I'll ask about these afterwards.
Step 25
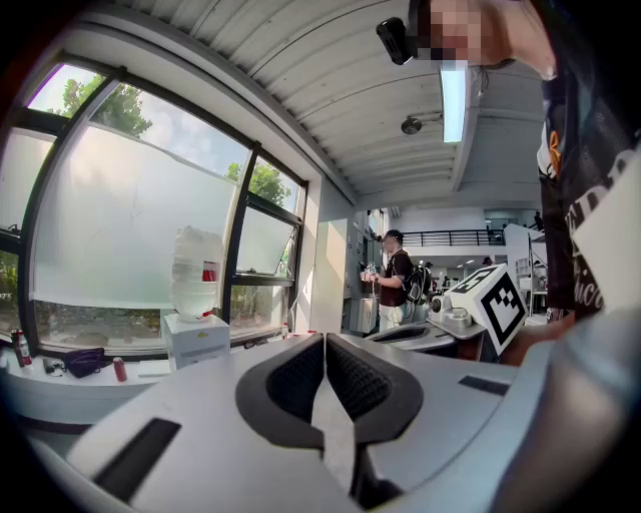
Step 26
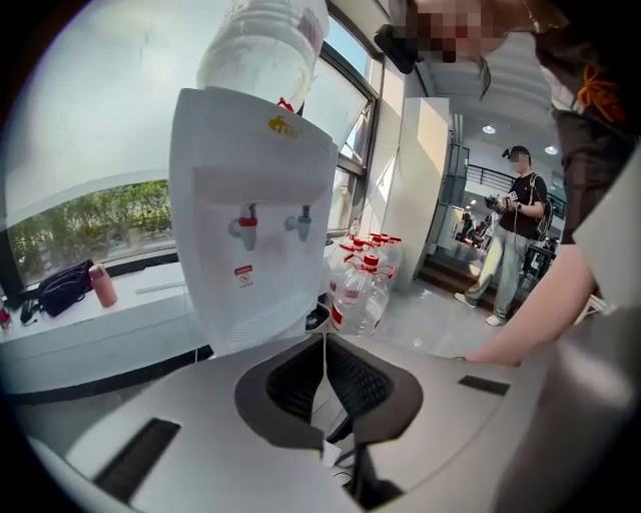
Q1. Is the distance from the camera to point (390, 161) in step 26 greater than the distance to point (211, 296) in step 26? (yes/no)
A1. Yes

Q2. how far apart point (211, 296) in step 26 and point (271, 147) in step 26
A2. Roughly 0.24 m

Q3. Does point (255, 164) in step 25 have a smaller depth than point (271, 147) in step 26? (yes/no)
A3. No

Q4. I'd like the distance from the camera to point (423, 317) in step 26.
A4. Roughly 1.10 m

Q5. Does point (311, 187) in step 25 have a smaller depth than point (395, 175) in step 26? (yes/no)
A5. No

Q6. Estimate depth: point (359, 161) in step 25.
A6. Roughly 2.07 m

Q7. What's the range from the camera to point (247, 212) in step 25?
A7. Roughly 1.49 m

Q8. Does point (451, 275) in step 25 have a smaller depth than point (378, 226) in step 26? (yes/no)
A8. No

